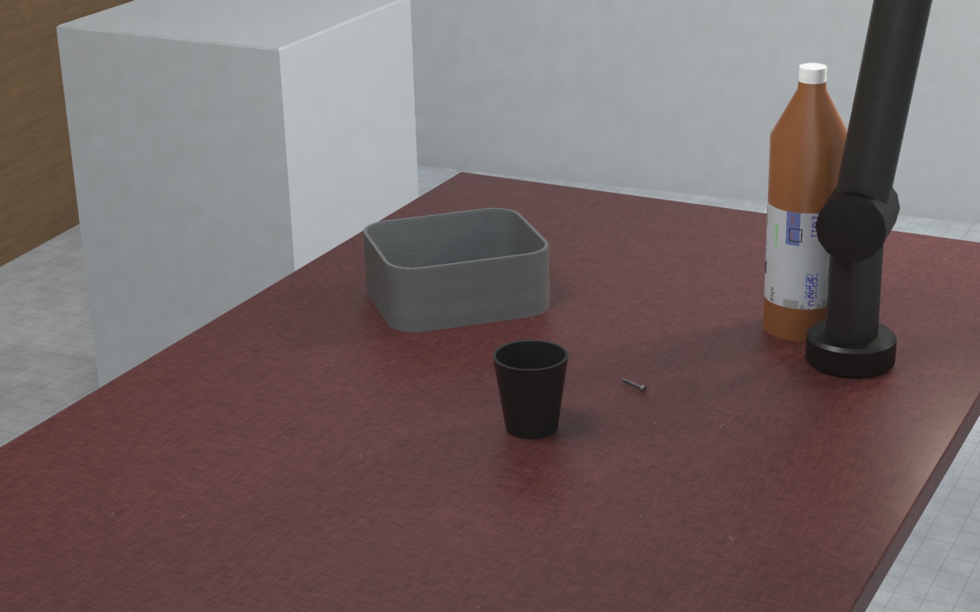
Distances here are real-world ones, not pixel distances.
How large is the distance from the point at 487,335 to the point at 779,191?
37.4cm

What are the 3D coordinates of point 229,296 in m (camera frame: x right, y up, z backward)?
(-0.483, 0.018, -3.257)

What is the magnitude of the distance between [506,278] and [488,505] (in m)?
0.460

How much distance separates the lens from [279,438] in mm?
1812

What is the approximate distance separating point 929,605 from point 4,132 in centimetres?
272.0

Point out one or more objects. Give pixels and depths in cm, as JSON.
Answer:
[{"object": "bin", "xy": [456, 282], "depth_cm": 205.4}, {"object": "bottle", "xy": [799, 205], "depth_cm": 195.1}]

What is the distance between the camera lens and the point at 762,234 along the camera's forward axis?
7.695 ft

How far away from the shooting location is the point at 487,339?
204.0 centimetres

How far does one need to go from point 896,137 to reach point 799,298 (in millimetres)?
244

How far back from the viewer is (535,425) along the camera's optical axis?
5.866 feet

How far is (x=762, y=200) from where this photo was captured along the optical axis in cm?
494.2

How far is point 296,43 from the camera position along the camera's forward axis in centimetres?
305.7

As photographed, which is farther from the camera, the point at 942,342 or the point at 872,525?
the point at 942,342

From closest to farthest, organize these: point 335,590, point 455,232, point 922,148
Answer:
point 335,590 < point 455,232 < point 922,148

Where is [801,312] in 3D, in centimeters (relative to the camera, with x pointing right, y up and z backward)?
(35.4, -0.7, -199.7)

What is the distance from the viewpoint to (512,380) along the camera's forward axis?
1767mm

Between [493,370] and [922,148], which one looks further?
[922,148]

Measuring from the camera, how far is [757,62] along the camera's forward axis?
480.4 cm
